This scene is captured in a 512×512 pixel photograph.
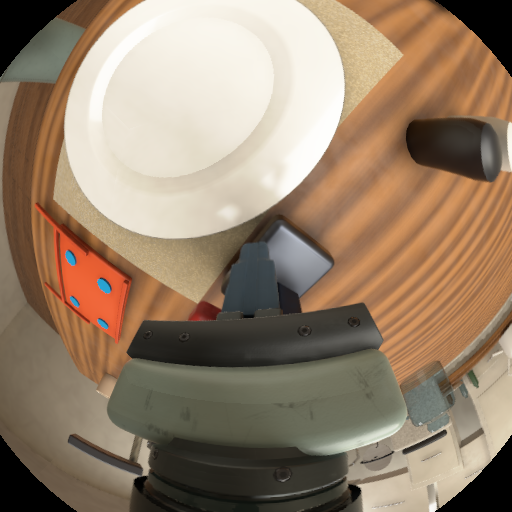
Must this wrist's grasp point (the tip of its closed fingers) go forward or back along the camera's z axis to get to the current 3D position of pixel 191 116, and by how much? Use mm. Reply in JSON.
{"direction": "back", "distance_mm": 26}

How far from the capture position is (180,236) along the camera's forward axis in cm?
17.0

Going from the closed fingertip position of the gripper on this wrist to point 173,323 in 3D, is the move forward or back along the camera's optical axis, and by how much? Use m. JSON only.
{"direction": "back", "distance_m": 0.085}

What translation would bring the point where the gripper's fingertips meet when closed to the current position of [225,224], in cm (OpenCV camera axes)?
(-2.8, -2.9, 1.0)

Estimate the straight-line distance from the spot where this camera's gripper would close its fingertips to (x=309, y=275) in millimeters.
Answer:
60

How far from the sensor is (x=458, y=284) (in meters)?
0.22

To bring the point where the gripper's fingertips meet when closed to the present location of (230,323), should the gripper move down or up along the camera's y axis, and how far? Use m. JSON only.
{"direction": "down", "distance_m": 0.023}

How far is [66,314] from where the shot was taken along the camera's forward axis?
1.002 ft

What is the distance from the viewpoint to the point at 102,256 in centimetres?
20.5

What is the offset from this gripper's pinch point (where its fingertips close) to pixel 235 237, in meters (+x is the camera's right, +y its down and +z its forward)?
(-0.022, -0.020, 0.038)

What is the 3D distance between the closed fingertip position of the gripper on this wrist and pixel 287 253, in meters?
0.03

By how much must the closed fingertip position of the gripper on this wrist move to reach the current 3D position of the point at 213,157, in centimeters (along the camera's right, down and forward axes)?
(-3.8, -8.8, -0.6)

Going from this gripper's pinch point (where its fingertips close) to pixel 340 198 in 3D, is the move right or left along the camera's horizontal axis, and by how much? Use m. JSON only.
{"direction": "right", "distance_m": 0.083}

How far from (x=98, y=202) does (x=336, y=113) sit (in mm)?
248

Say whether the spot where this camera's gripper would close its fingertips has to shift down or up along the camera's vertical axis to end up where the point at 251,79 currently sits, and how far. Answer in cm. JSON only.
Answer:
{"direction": "up", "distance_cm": 15.2}

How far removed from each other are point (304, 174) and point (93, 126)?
0.23 m

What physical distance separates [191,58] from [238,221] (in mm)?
170

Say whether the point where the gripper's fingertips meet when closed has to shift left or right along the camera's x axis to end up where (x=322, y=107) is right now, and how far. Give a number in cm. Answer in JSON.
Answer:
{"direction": "right", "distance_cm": 5.3}

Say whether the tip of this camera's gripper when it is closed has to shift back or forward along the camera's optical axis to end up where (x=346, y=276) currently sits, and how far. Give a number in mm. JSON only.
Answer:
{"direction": "forward", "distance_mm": 59}

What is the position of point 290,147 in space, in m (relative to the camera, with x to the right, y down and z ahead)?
(0.027, -0.086, 0.131)
